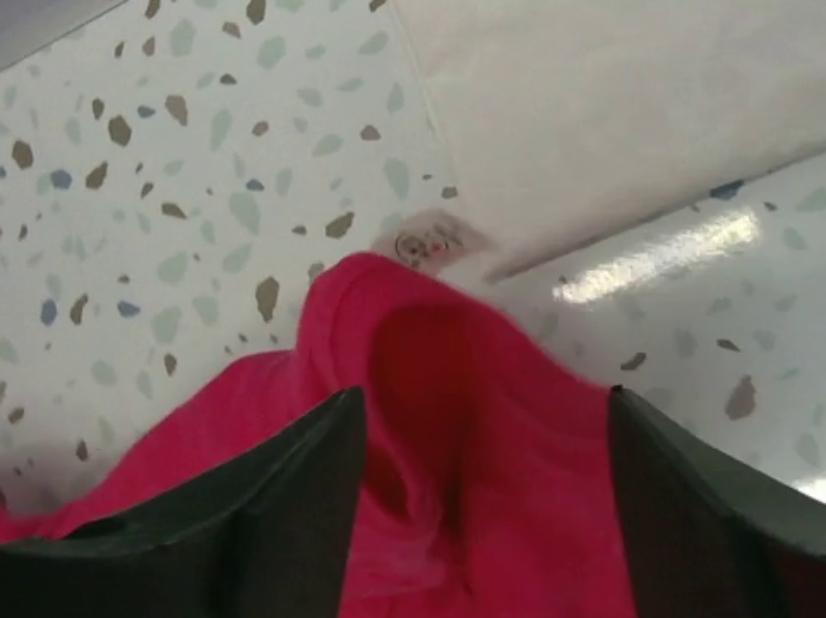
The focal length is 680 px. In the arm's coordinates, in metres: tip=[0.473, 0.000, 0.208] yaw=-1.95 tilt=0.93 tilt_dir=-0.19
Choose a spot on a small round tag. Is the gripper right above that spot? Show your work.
Small round tag: at (427, 249)
Spot straight below the gripper: (575, 371)
Gap right in the picture ~ -0.080 m
Gap up in the picture ~ 0.062 m
Picture right, in the arm's axes = (cos(yaw), sin(yaw)) = (cos(-1.95), sin(-1.95)) = (-0.370, -0.929)
Picture up, in the arm's axes = (-sin(yaw), cos(yaw)) = (0.929, -0.370)
Move = gap right * picture right + gap up * picture up = -0.080 * (-0.370, -0.929) + 0.062 * (0.929, -0.370) = (0.087, 0.051) m
New position = tip + move = (0.473, 0.000) + (0.087, 0.051) = (0.560, 0.051) m
Length of the move = sqrt(0.087**2 + 0.051**2) = 0.101 m
Lined up (within 0.02 m)? 0.101 >= 0.02, so no
